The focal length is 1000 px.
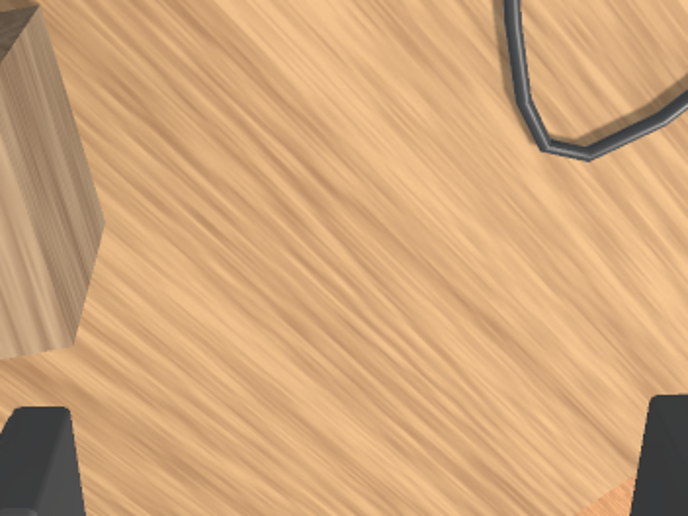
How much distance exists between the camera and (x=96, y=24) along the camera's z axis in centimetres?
20.6

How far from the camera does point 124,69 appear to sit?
211 mm

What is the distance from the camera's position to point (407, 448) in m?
0.268

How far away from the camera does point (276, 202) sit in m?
0.229

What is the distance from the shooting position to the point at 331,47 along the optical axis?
21.3cm

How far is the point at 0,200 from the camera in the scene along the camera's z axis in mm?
168

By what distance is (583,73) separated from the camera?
221 millimetres
